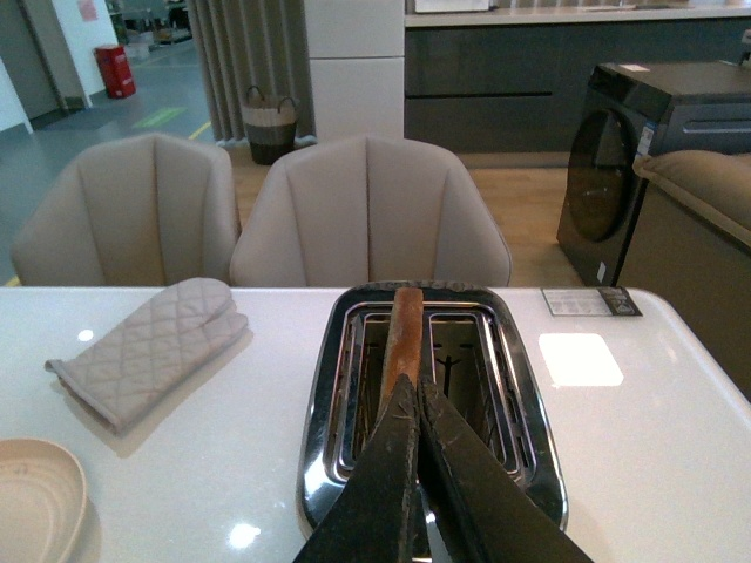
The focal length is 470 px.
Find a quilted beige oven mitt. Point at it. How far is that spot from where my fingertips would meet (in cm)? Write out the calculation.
Where the fingertips would meet: pixel (412, 391), depth ≈ 10.0 cm
Quilted beige oven mitt: pixel (147, 345), depth ≈ 59.8 cm
Ahead = object depth - fingertip depth = 59.8 - 10.0 = 49.8 cm
Right of the fingertips ≈ -30.1 cm
Down from the fingertips ≈ 5.3 cm
Distance = sqrt(ahead^2 + right^2 + down^2) = sqrt(49.8^2 + (-30.1)^2 + 5.3^2) = 58.4 cm
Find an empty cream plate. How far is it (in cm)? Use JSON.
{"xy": [35, 494], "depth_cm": 44.5}
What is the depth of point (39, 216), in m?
0.892
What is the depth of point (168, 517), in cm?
43.7
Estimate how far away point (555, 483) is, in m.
0.253
